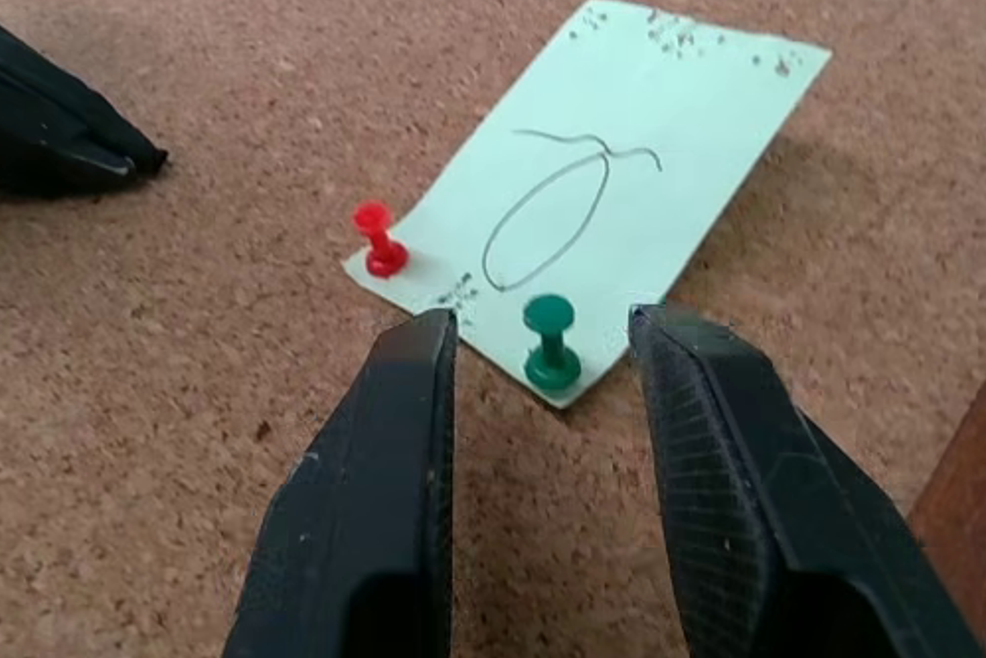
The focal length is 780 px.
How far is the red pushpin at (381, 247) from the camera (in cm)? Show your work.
True size ~ 1.4 cm
Edge pixels: (362, 203), (394, 275)
Size in pixels = sqrt((394 - 362)**2 + (275 - 203)**2) = 79 px
Depth = focal length * true size / size in pixels = 780 * 1.4 / 79 = 13.8 cm
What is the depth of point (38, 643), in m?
0.096
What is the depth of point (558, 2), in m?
0.192
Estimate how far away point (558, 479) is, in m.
0.105
